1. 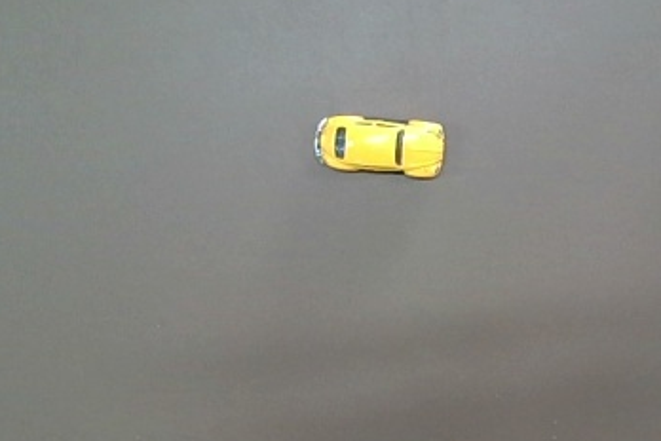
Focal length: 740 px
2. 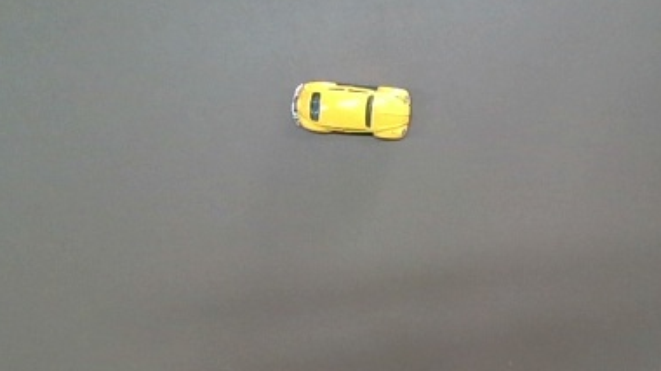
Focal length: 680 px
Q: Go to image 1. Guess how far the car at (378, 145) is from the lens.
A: 62.3cm
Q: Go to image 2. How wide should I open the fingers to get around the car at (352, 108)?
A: 4.3cm
